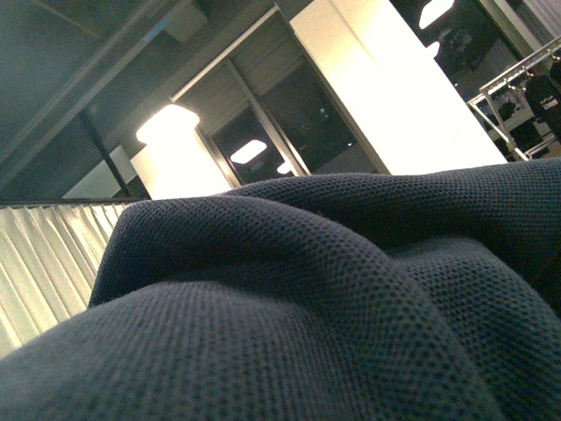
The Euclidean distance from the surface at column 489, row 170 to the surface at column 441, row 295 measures 33 millimeters.
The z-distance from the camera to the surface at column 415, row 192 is 70 millimeters.
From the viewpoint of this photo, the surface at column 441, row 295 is 62 millimeters away.
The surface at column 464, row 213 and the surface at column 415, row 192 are 11 millimeters apart.
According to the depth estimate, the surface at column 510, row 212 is 70 millimeters from the camera.
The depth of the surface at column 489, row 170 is 77 millimeters.
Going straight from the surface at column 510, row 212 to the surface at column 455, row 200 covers 12 millimeters.
